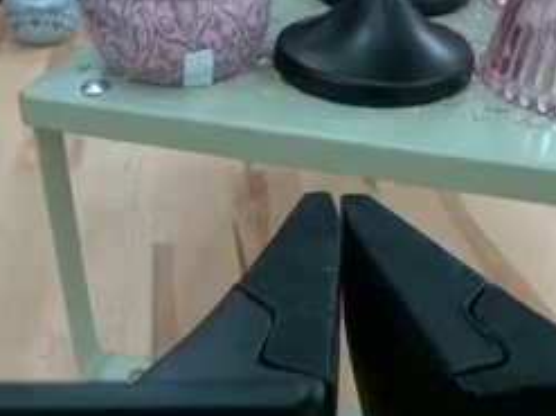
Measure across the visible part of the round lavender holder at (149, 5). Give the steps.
Actual size: about 5.9 cm
Edges: (82, 5), (268, 5)
Size in the image = 268 - 82 = 186 px
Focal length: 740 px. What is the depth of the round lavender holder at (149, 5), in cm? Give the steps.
Distance from the camera = focal length * actual size / size in the image = 740 * 5.9 / 186 = 23.5 cm
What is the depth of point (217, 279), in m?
0.362
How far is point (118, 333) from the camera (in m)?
0.329
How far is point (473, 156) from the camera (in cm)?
20.1
